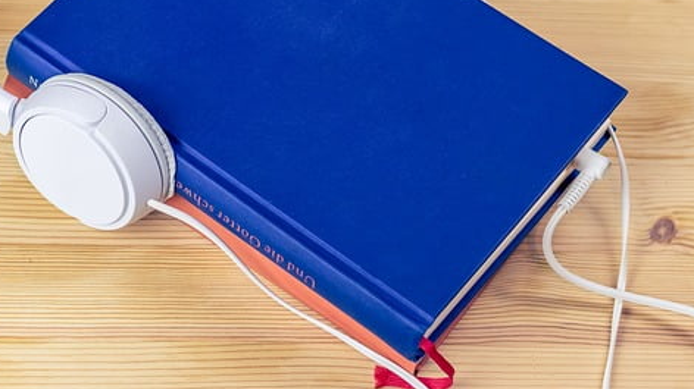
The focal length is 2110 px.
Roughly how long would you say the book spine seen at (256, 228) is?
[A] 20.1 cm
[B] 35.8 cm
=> [A] 20.1 cm
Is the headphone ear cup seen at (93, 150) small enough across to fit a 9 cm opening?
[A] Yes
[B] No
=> [A] Yes
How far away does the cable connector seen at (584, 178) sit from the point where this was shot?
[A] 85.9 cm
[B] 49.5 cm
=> [A] 85.9 cm
